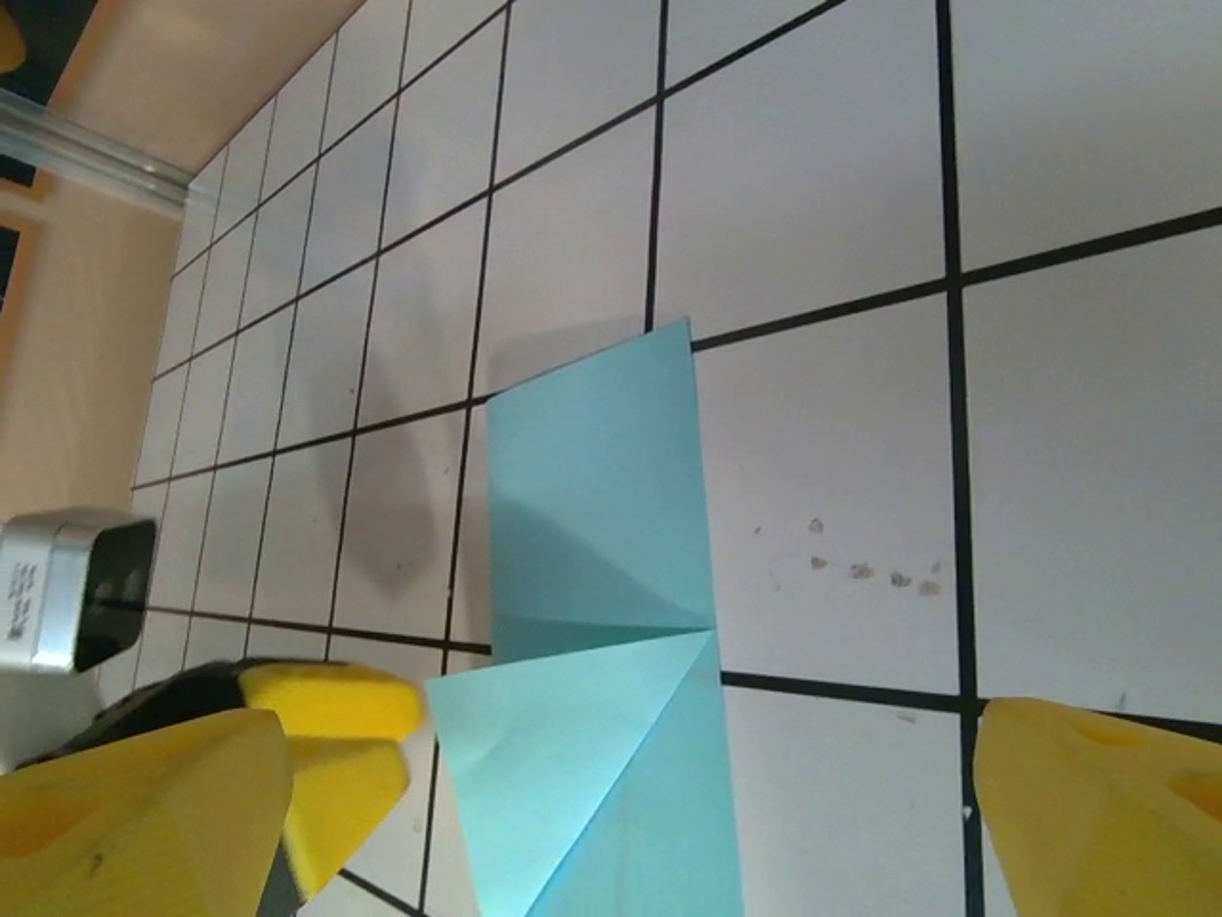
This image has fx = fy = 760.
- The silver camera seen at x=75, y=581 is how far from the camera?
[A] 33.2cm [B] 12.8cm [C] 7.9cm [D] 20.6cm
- [D]
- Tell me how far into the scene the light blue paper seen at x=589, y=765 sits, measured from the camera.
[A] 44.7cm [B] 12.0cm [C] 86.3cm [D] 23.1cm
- [D]
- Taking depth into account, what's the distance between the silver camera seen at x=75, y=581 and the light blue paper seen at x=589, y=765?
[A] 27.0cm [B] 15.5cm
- [B]
